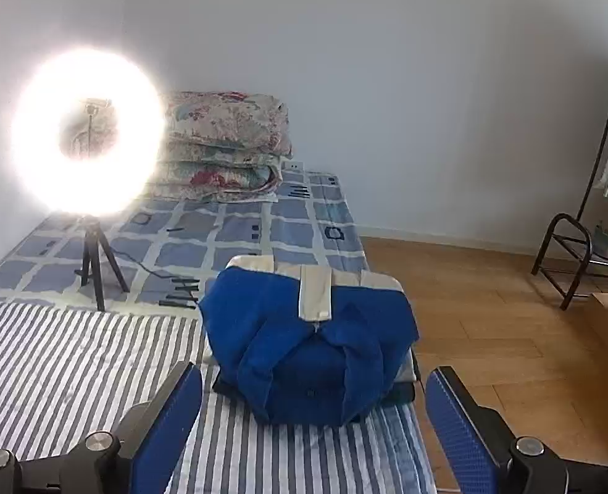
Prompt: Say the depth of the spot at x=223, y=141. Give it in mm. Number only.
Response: 1069

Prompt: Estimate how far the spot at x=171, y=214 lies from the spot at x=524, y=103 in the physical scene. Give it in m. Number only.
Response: 1.610

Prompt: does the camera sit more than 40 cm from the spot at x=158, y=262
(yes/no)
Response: yes

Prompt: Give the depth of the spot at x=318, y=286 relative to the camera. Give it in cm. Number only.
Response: 62.6

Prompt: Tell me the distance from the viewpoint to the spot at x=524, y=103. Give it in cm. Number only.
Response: 150.2

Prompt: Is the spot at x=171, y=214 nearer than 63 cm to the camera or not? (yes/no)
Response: no

